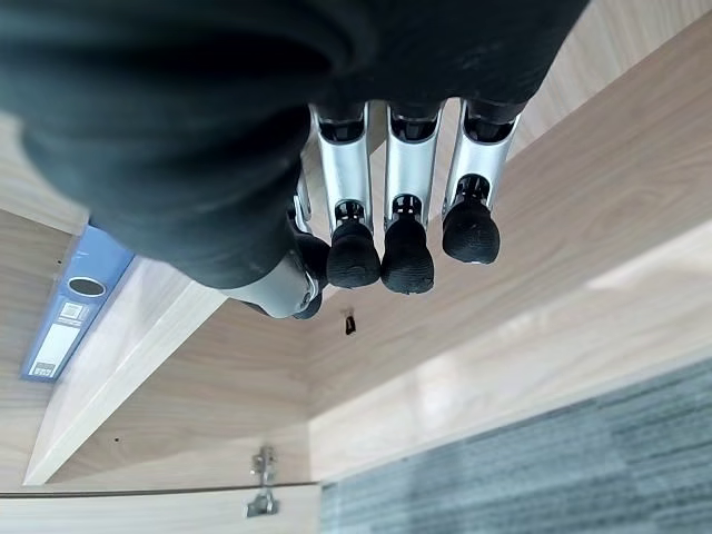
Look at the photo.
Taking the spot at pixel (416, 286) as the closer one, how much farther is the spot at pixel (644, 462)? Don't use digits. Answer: two hundred sixty-five millimetres
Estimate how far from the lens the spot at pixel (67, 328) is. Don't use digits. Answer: three hundred forty-six millimetres
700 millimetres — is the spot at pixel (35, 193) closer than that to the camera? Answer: yes
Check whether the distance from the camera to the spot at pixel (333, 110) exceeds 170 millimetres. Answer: no
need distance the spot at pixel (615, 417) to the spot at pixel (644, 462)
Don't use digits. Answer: forty-nine millimetres
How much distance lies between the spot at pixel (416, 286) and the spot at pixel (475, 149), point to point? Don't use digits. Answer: forty-eight millimetres
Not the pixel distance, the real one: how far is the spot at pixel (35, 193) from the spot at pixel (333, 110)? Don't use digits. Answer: five hundred seventy-two millimetres
